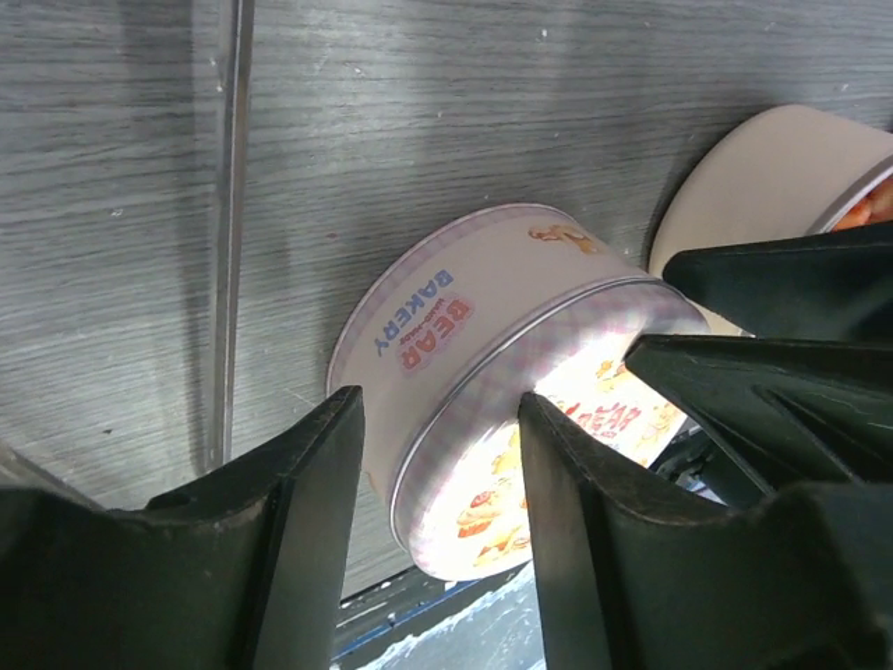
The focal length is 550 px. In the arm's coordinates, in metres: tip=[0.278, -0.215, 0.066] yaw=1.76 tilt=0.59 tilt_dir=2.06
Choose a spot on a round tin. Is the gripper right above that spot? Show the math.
Round tin: pixel (509, 303)
Going straight down, the gripper lands at: (360, 305)
Error right in the image ≈ 0.031 m
Error up in the image ≈ 0.013 m
Image right, in the arm's axes = (cos(yaw), sin(yaw)) = (cos(1.76), sin(1.76)) = (-0.188, 0.982)
Image up, in the arm's axes = (-sin(yaw), cos(yaw)) = (-0.982, -0.188)
Move = error right · image right + error up · image up = 0.031 · (-0.188, 0.982) + 0.013 · (-0.982, -0.188) = (-0.019, 0.028) m
New position = tip + move = (0.278, -0.215) + (-0.019, 0.028) = (0.259, -0.187) m
Length of the move = √((-0.019)² + 0.028²) = 0.034 m
Lined up (within 0.02 m)? 0.034 ≥ 0.02, so no
